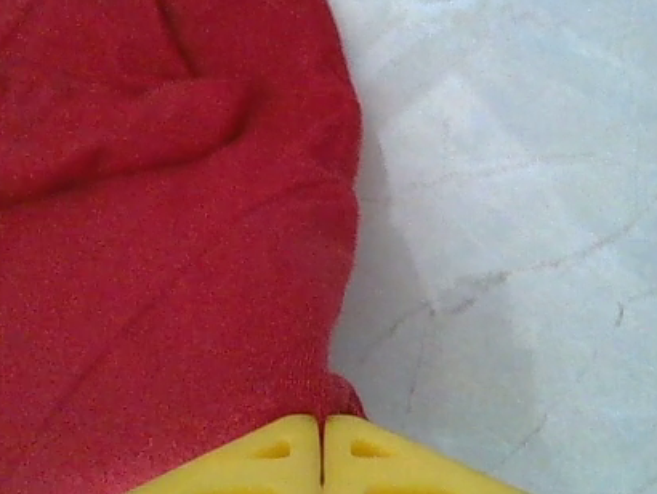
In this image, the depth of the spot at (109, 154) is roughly 28.9 centimeters.
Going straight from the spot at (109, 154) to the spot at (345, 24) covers 12.5 centimeters.
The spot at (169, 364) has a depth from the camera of 26.8 centimeters.
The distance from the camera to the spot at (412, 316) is 27.2 centimeters.
